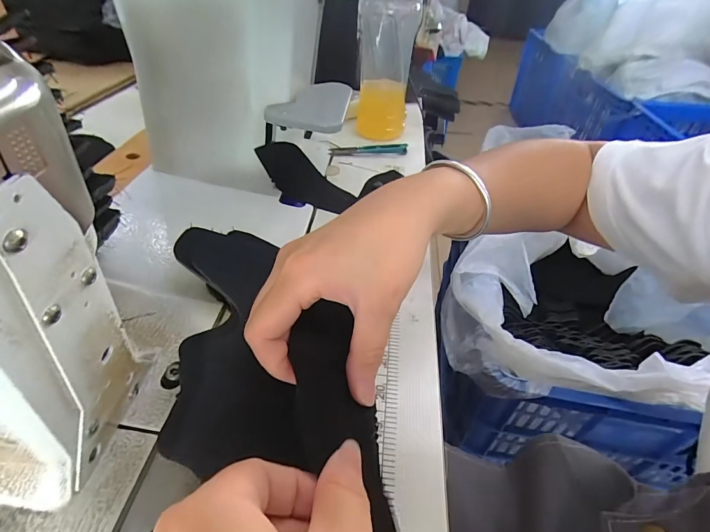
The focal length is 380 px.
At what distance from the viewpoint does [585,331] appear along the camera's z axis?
679mm

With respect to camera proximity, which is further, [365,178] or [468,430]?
[468,430]

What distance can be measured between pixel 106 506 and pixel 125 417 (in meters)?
0.04

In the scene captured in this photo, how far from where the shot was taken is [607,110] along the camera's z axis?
177.5 cm

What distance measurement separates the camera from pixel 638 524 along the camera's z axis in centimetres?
22.1

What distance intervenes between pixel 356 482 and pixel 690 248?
25.5cm

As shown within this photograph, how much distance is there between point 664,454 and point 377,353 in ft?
1.79

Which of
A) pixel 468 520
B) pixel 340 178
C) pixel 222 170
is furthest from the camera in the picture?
pixel 340 178

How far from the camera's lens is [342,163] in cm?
47.9

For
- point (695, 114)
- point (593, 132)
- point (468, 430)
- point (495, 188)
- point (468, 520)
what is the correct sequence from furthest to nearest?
point (593, 132) > point (695, 114) > point (468, 430) > point (468, 520) > point (495, 188)

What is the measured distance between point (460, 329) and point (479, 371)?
0.240ft

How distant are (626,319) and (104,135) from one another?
2.763 ft

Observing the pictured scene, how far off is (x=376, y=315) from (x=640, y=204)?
0.21 m

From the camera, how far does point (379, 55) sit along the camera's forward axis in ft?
1.86

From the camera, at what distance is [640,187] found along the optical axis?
263 mm

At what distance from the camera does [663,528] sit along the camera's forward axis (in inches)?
8.34

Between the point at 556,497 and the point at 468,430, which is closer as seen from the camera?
the point at 556,497

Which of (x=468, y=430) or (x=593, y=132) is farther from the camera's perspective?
(x=593, y=132)

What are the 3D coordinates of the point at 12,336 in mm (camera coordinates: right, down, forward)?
(-110, 23, 120)

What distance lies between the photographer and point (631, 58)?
1726mm

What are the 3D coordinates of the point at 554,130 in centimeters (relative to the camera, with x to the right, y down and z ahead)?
(44.8, -30.3, 84.2)

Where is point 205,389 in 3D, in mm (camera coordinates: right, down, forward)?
(-78, 65, 196)

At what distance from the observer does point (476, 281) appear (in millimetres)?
551
